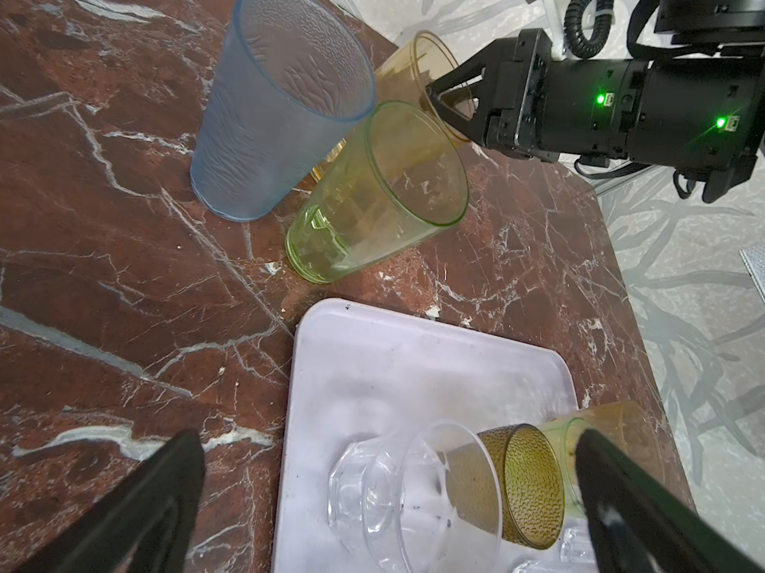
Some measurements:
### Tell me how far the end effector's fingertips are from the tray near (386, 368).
9.1 inches.

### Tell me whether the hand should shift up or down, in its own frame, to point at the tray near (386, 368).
Down.

